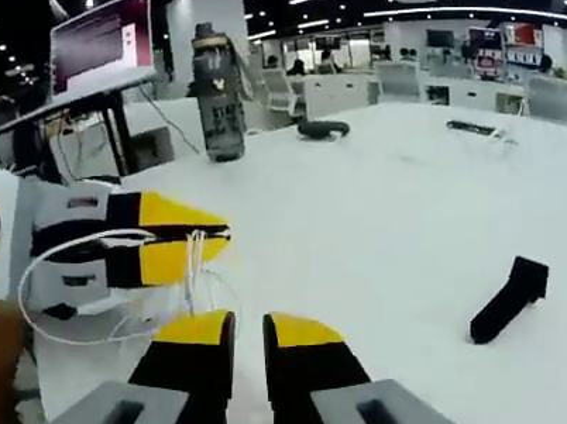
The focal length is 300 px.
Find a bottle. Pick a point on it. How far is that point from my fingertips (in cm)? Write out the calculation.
Where the fingertips would meet: pixel (274, 306), depth ≈ 12.8 cm
Bottle: pixel (217, 80), depth ≈ 47.3 cm
Forward = object depth - fingertip depth = 47.3 - 12.8 = 34.5 cm
Right of the fingertips ≈ -6.4 cm
Down from the fingertips ≈ -22.8 cm
Total distance = √(forward² + right² + down²) = √(34.5² + (-6.4)² + (-22.8)²) = 41.8 cm
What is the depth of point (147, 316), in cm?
18.6
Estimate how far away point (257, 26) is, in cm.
513.4
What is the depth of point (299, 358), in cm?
7.4
